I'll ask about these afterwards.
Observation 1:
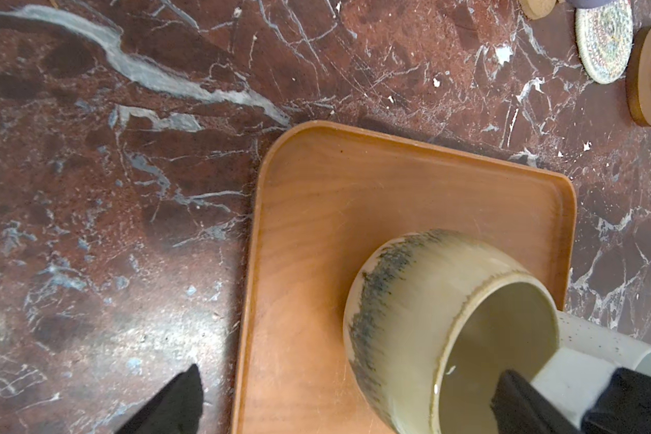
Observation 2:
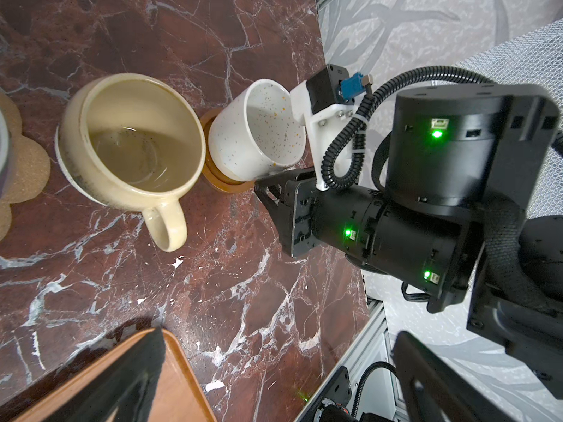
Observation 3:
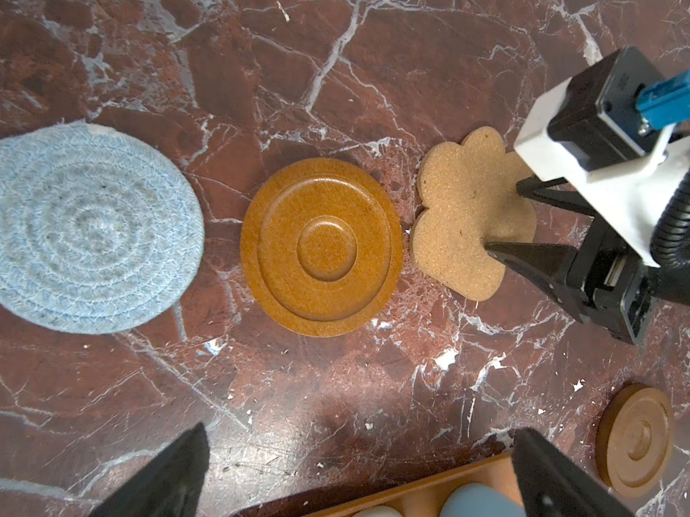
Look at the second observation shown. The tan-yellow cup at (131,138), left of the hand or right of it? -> left
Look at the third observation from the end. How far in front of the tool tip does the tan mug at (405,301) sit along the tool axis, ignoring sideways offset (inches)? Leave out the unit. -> 2.3
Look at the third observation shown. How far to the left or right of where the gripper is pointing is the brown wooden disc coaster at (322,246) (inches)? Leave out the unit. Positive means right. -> -0.9
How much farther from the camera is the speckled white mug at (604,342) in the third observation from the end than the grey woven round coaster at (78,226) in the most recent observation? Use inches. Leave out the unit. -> 2.8
